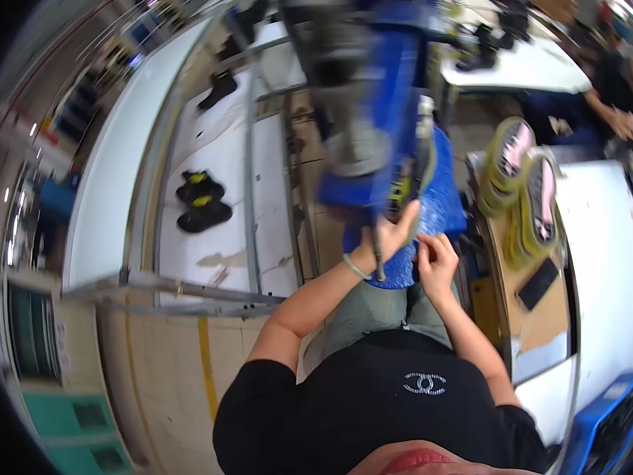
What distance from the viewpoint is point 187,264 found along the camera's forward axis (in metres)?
0.756

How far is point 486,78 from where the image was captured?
647mm

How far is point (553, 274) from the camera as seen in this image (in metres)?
0.413

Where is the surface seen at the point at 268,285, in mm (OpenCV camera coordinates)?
(-221, 220, 1080)

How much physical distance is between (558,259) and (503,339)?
0.281 m

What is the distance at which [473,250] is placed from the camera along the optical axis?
105.0cm

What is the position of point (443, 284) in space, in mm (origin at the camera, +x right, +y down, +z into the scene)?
(216, 83, 370)

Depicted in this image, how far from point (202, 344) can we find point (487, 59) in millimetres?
2300

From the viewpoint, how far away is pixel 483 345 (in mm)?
322

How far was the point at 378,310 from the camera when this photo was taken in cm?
54.6

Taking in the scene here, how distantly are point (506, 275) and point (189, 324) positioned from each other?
174.6 centimetres

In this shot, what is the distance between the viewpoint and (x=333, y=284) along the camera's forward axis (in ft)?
1.302

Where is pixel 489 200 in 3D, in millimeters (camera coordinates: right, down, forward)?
(429, -88, 489)

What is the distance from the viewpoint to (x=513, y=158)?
0.436 meters

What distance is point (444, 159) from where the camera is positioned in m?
0.483
